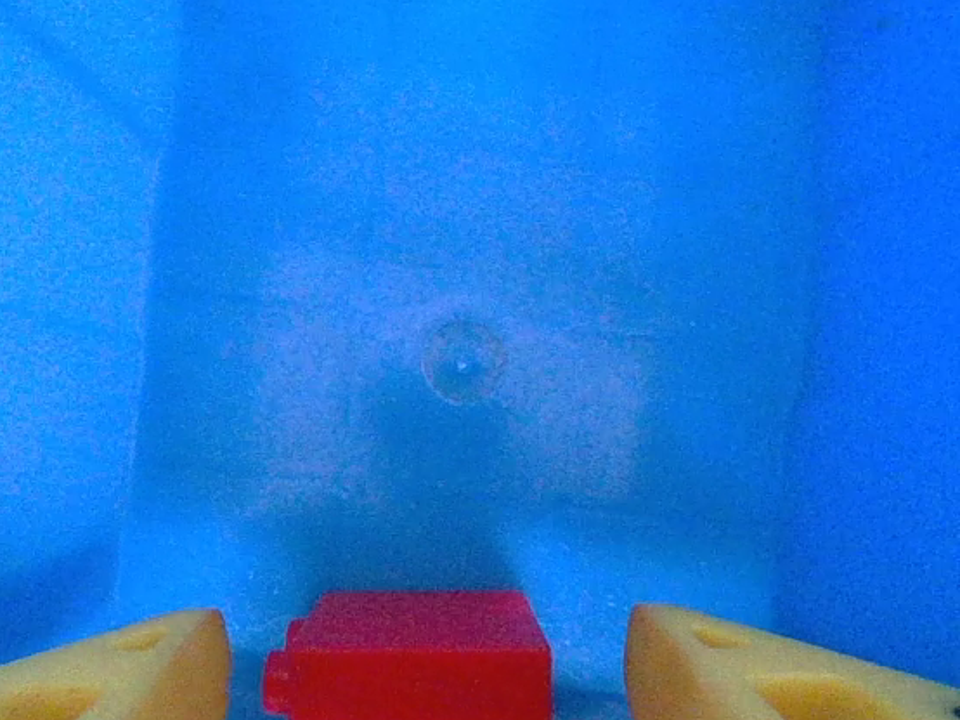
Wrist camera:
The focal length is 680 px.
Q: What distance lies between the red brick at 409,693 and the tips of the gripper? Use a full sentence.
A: Right now, the red brick at 409,693 is 0.9 centimeters from the gripper tips.
